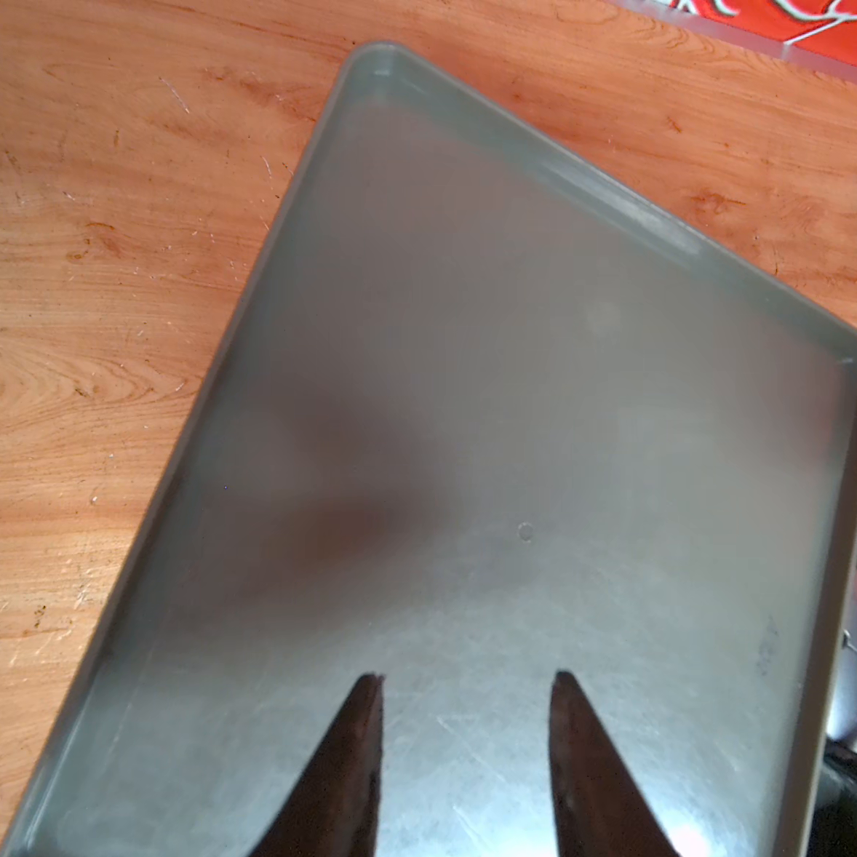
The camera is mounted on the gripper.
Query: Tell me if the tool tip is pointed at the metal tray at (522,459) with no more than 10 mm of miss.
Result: no
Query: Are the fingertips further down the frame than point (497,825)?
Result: no
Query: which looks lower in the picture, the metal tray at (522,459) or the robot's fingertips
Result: the robot's fingertips
